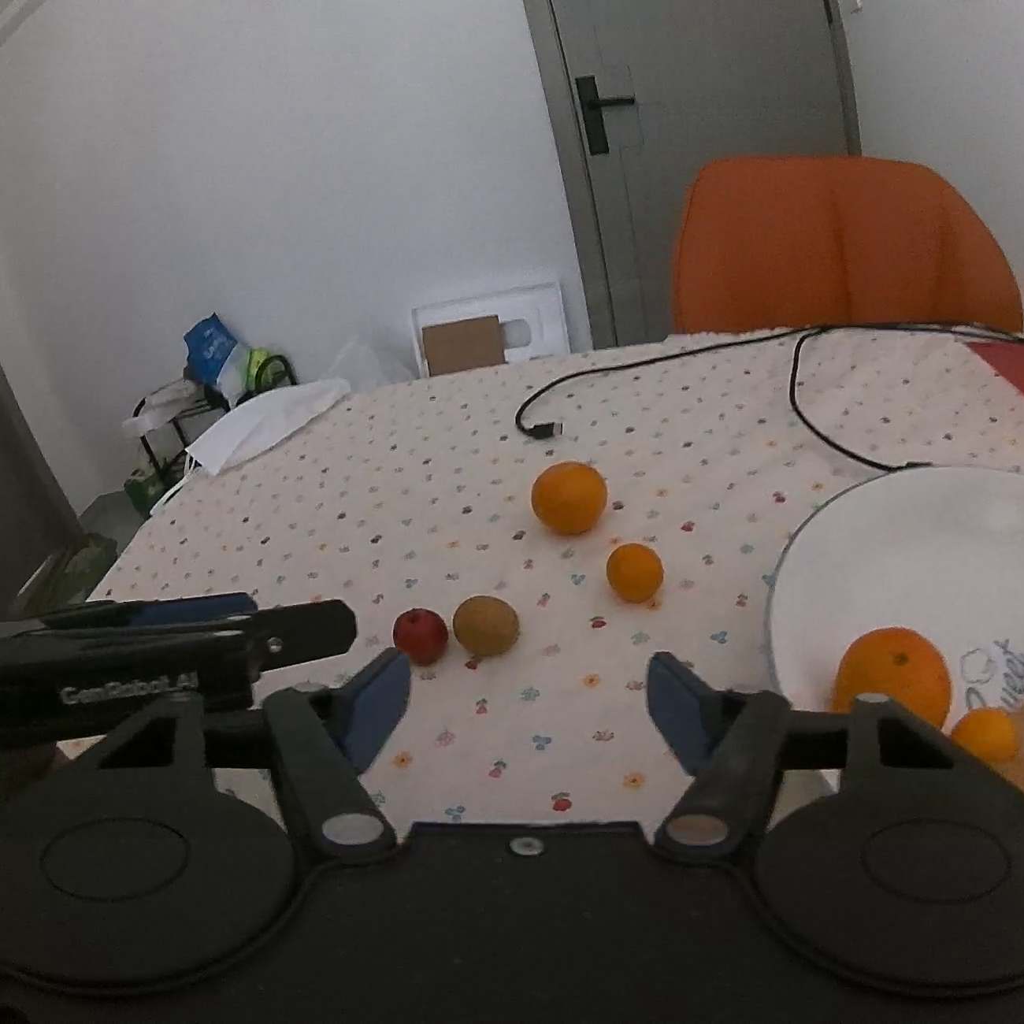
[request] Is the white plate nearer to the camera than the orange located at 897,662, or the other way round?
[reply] the orange
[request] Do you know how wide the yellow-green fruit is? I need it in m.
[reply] 0.027 meters
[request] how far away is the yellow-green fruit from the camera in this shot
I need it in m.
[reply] 0.238 meters
